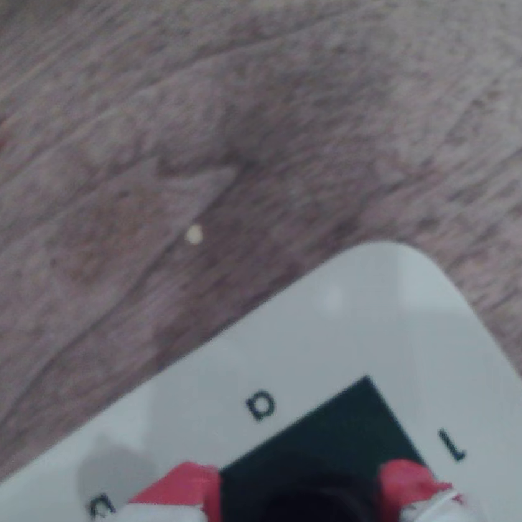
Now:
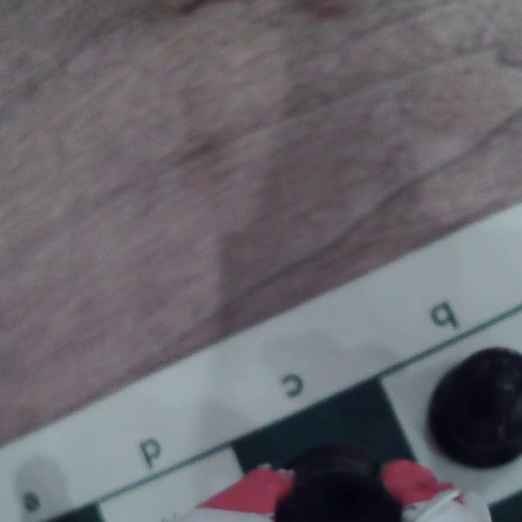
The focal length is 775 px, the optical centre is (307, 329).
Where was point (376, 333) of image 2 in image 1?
out of view
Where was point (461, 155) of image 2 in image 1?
[114, 307]
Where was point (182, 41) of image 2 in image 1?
out of view
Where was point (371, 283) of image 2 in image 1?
[29, 476]
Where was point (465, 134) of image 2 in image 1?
[117, 279]
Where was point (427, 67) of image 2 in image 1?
[79, 199]
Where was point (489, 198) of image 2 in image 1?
[146, 357]
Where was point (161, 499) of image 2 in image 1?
out of view
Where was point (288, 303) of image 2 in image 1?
out of view
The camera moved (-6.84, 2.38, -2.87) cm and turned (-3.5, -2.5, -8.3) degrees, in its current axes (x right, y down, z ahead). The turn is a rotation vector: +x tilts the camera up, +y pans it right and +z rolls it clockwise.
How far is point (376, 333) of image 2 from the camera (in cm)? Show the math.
Match in image 1: out of view, so can't triangulate
Depth ≈ 17.6 cm
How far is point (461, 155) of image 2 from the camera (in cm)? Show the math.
Match in image 1: (114, 307)
Lens distortion: too large to triangulate
Depth ≈ 18.2 cm
